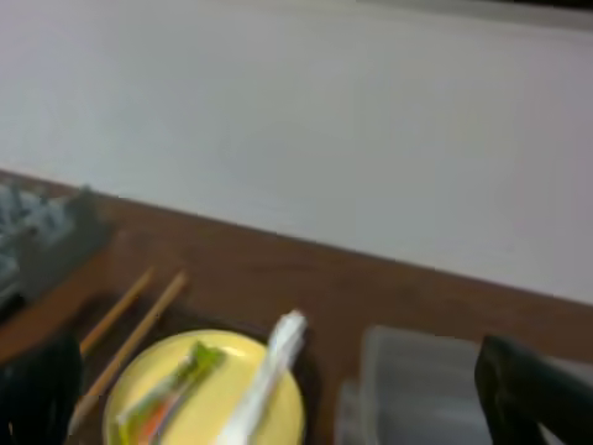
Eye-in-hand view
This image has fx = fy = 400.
1. Tell me the sideways offset of the yellow plate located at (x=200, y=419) relative to the end effector.
left by 0.072 m
2. How far above or below the gripper's pointing line does the yellow plate sit in the in-hand camera?
down by 0.267 m
